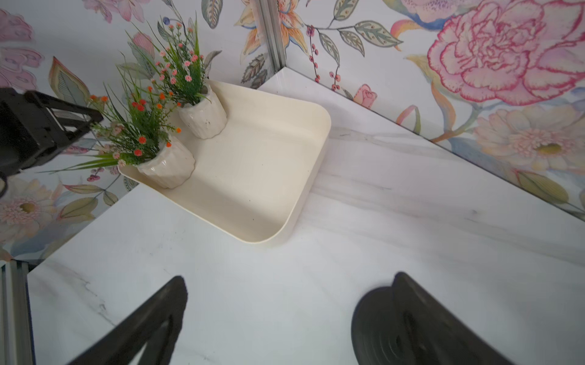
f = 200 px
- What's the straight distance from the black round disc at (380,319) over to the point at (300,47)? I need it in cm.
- Close to 52.9 centimetres.
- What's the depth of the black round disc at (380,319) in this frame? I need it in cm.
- The depth is 25.8 centimetres.
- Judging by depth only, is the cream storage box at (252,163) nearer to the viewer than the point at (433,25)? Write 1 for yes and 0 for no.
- 0
